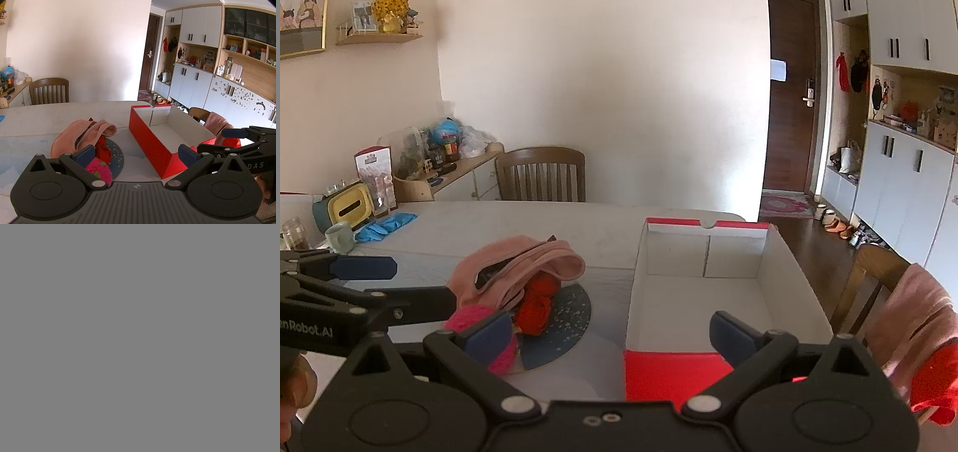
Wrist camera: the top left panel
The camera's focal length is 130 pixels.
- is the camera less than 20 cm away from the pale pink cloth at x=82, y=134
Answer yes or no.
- No.
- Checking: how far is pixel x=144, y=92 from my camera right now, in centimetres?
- Around 334.9 cm.
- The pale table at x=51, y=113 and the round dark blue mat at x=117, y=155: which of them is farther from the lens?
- The pale table.
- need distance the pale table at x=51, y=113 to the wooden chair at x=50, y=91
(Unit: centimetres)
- Around 73.3 cm.
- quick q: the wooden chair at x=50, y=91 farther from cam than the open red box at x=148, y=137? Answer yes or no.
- Yes.
